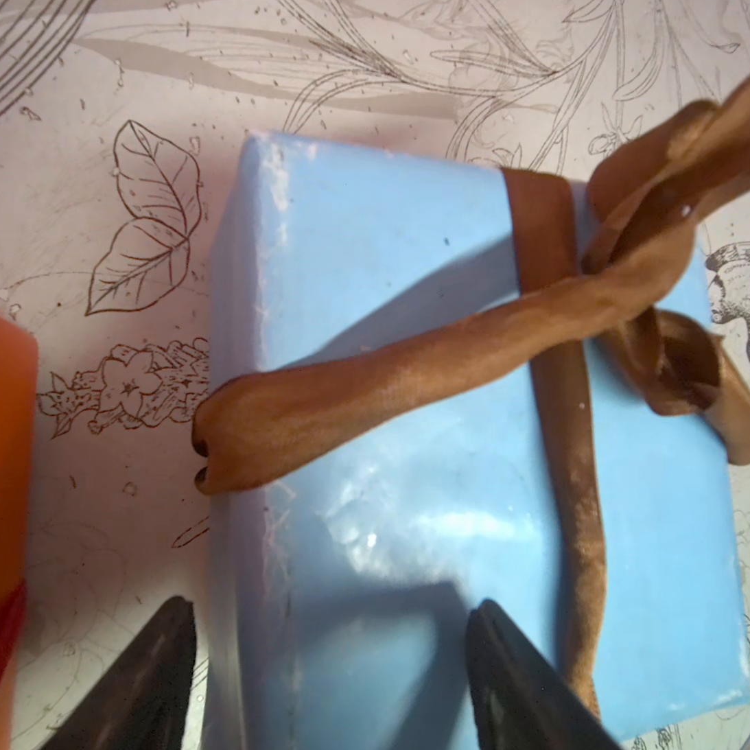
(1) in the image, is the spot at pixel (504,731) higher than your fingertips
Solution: no
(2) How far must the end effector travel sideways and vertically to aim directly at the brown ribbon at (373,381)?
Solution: 0.7 cm to the right, 4.6 cm up
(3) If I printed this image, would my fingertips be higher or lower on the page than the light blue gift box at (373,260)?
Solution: lower
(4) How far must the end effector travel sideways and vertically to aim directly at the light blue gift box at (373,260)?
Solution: 0.8 cm to the right, 6.2 cm up
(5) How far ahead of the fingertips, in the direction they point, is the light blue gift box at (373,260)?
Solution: 3.5 cm
